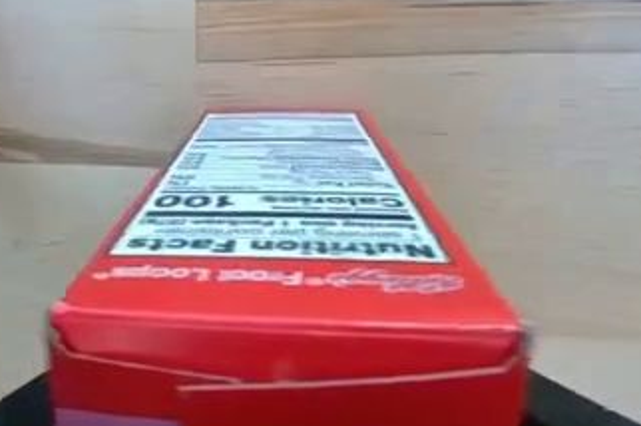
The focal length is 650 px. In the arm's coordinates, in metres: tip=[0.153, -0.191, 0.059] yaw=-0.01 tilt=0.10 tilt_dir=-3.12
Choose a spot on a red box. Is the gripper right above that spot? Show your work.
Red box: at (289, 373)
Going straight down, the gripper lands at: (288, 359)
Error right in the picture ~ 0.001 m
Error up in the picture ~ 0.026 m, ignoring height (the point only appears below the landing spot because of the viewpoint)
Picture right, in the arm's axes = (cos(yaw), sin(yaw)) = (cos(-0.01), sin(-0.01)) = (1.000, -0.010)
Picture up, in the arm's axes = (-sin(yaw), cos(yaw)) = (0.010, 1.000)
Move = error right * picture right + error up * picture up = 0.001 * (1.000, -0.010) + 0.026 * (0.010, 1.000) = (0.001, 0.026) m
Target = tip + move = (0.153, -0.191) + (0.001, 0.026) = (0.154, -0.165) m
Length of the move = sqrt(0.001**2 + 0.026**2) = 0.026 m
Lined up (within 0.02 m)? 0.026 >= 0.02, so no
